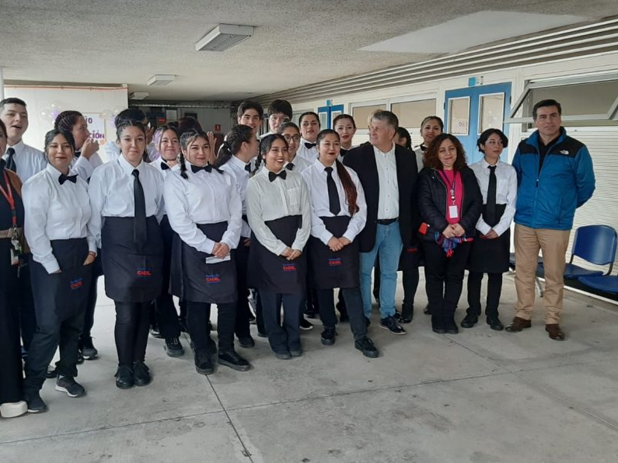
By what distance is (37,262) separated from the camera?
3029 mm

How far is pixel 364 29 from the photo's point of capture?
5645 millimetres

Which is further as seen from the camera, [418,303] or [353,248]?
[418,303]

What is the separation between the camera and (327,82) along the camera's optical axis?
423 inches

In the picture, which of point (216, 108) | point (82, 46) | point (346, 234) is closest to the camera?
point (346, 234)

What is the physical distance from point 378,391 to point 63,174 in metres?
2.27

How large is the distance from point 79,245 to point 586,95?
5229mm

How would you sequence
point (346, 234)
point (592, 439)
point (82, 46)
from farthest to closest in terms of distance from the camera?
point (82, 46) → point (346, 234) → point (592, 439)

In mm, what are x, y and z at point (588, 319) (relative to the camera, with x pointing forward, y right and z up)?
(4927, 2426, -766)

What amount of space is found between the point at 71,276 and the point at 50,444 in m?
0.89

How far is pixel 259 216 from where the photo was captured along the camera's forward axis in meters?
3.80

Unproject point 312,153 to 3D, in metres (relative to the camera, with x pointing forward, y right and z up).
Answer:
(4.85, 0.03, 0.68)

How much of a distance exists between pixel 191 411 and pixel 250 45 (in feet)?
15.4

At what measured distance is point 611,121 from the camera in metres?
5.60

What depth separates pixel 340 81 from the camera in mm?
10284

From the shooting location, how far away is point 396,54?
290 inches

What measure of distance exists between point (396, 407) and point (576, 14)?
3855mm

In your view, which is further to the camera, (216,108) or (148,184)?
(216,108)

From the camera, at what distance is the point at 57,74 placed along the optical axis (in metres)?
9.68

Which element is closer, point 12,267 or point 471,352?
point 12,267

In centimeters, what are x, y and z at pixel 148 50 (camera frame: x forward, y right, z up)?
(704, -204, 230)

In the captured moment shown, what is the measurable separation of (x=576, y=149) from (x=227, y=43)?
148 inches

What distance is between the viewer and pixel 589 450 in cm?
286
